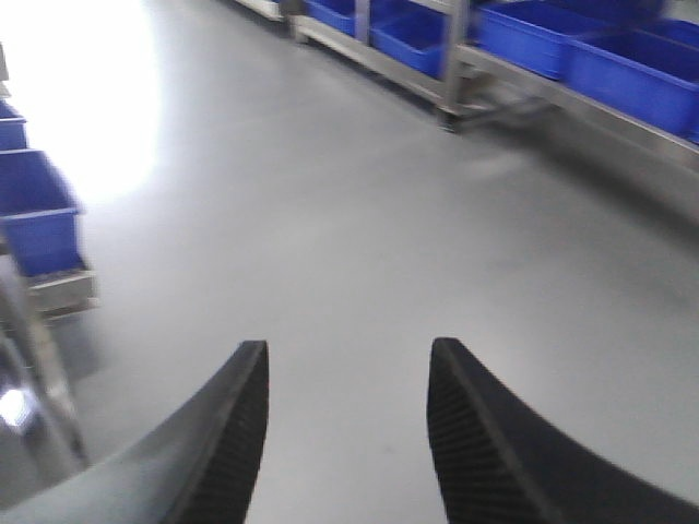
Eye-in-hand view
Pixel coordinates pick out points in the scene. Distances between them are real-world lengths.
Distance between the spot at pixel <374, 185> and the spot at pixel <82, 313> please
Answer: approx 1.12 metres
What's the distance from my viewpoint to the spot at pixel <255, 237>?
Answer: Depth: 1.84 metres.
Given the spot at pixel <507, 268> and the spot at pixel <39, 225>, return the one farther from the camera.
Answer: The spot at pixel <507, 268> sits farther back.
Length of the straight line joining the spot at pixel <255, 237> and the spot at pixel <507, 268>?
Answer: ~0.84 metres
